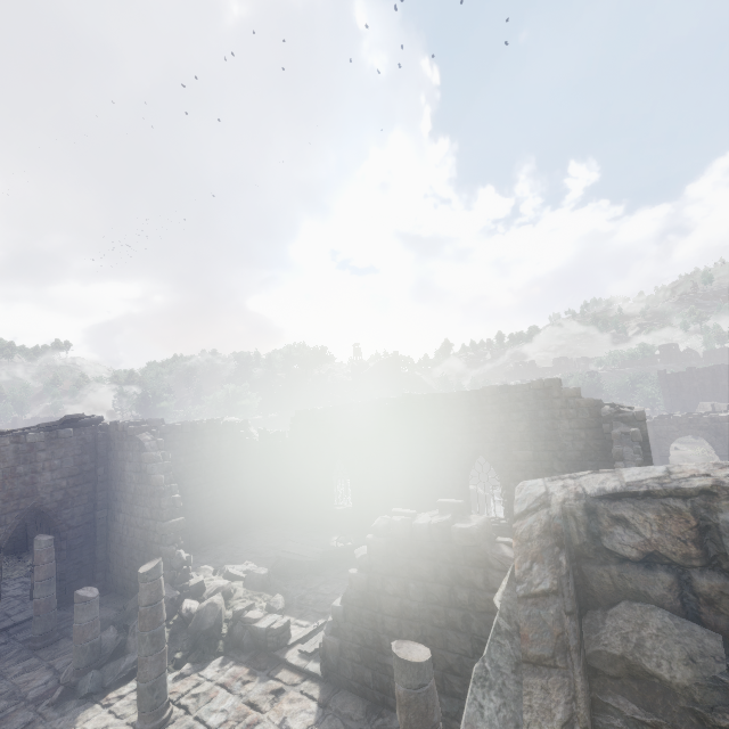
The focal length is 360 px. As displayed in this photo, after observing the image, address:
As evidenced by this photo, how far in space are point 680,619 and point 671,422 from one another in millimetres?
44793

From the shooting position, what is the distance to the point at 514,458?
15.6m

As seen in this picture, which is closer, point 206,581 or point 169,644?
point 169,644

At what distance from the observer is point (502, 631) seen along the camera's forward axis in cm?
203

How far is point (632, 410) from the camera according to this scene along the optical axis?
1347 cm

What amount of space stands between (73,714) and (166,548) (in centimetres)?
467

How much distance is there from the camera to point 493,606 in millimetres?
6758

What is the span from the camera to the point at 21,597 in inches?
613

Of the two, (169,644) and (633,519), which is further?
(169,644)

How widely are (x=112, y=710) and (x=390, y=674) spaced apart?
22.1ft

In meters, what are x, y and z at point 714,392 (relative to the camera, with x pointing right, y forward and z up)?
(68.95, 71.75, -5.49)

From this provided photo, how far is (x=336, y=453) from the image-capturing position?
824 inches

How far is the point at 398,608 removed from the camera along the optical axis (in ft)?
25.6

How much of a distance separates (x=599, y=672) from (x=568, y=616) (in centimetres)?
32

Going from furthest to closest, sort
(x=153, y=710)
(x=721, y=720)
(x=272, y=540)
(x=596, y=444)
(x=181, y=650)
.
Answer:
1. (x=272, y=540)
2. (x=596, y=444)
3. (x=181, y=650)
4. (x=153, y=710)
5. (x=721, y=720)

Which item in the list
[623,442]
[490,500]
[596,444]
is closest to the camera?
[623,442]

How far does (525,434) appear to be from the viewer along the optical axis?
1547 cm

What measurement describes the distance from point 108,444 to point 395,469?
13.2 m

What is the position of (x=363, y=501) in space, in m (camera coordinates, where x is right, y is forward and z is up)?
(-0.03, 19.88, -7.48)

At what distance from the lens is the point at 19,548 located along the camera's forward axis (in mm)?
20547

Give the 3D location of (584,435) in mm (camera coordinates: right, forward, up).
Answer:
(8659, 14320, -2797)

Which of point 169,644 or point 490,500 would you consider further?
point 490,500

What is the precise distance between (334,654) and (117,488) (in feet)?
39.3
